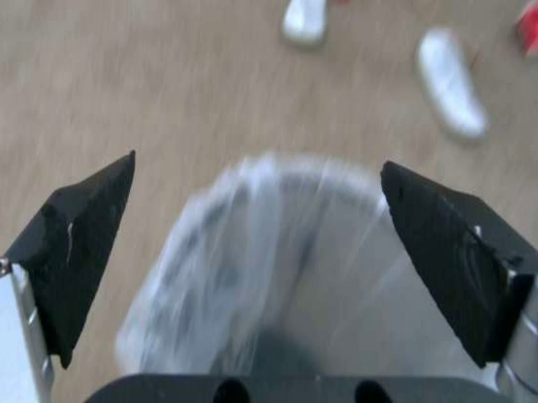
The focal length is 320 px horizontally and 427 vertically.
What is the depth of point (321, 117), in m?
0.639
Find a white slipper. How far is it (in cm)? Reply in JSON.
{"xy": [304, 24], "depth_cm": 73.4}
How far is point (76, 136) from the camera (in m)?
0.586
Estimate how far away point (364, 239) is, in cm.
26.5
